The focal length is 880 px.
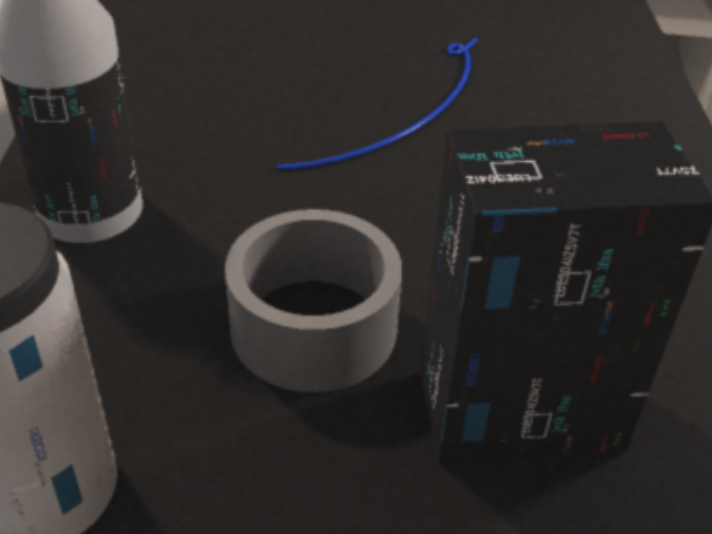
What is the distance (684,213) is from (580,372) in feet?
0.306

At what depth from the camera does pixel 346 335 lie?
444 millimetres

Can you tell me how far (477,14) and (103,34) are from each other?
414 mm

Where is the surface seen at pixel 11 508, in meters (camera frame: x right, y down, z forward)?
(-0.143, 0.100, 0.365)

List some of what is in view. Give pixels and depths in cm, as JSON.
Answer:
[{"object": "bottle", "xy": [65, 91], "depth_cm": 47.7}]

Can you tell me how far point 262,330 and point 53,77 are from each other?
0.181 meters

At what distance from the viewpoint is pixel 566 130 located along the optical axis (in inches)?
14.81

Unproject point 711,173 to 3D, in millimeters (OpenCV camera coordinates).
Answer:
(247, -65, 624)

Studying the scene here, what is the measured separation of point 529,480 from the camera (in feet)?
1.423

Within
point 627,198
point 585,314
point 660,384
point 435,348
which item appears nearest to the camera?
point 627,198

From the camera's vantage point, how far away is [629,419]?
0.430m

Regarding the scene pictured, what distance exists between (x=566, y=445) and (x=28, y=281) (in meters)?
0.267

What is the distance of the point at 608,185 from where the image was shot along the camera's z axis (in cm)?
34.8

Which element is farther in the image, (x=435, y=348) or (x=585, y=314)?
(x=435, y=348)

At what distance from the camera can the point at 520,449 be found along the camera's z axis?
43.8cm

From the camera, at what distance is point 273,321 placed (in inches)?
17.27

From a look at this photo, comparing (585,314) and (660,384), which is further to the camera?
(660,384)

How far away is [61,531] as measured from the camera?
15.24 inches
